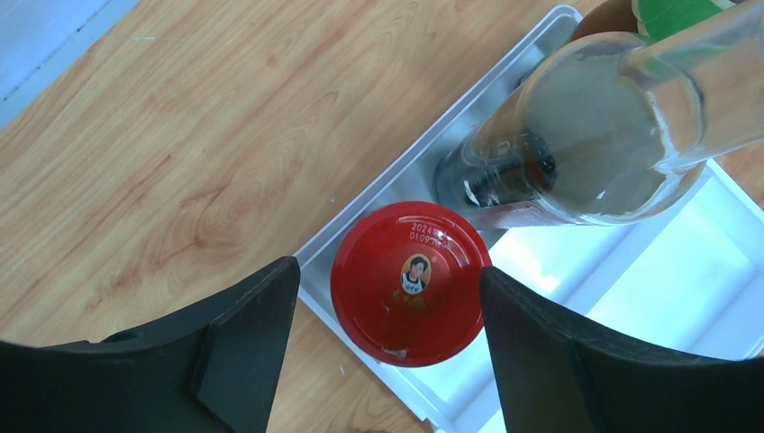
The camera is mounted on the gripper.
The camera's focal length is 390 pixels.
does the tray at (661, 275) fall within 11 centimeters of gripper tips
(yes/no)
No
